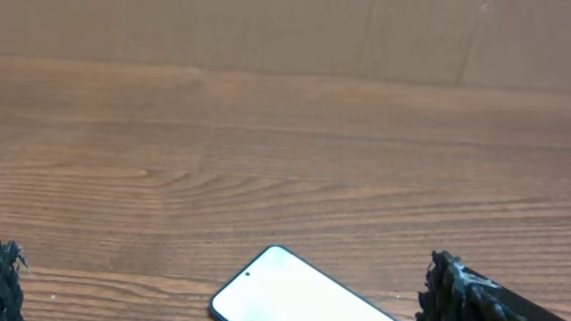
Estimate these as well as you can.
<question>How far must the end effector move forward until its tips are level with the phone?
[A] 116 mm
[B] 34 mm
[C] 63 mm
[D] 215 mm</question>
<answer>A</answer>
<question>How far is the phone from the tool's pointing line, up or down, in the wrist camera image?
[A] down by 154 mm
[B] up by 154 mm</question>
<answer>A</answer>
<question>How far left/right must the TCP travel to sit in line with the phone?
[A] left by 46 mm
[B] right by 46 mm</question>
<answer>B</answer>
